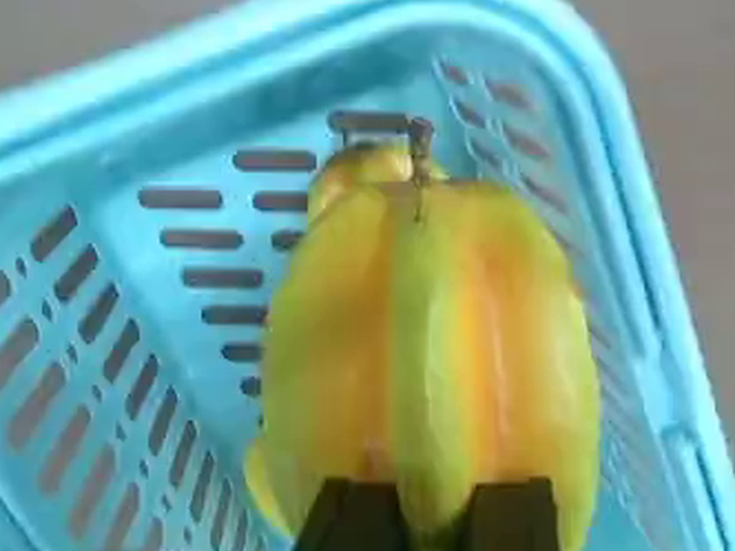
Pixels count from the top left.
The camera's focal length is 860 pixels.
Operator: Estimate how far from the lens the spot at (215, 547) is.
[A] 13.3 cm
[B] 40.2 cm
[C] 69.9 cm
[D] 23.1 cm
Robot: B
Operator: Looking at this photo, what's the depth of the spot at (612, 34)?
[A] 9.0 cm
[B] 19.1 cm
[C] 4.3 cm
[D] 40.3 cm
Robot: D
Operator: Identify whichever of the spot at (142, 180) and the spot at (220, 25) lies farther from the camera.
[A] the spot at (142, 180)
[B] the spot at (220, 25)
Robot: A
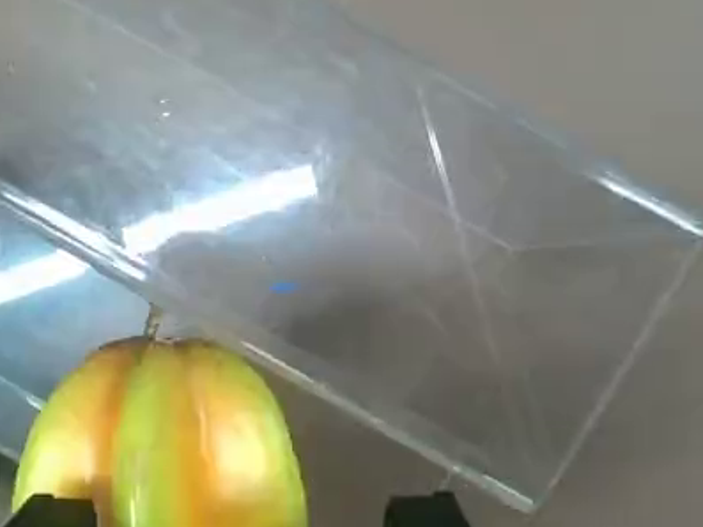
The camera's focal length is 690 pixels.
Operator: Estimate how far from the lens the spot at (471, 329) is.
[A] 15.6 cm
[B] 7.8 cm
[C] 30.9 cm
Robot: C
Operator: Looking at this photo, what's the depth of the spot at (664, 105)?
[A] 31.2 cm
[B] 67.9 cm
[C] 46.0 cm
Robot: A
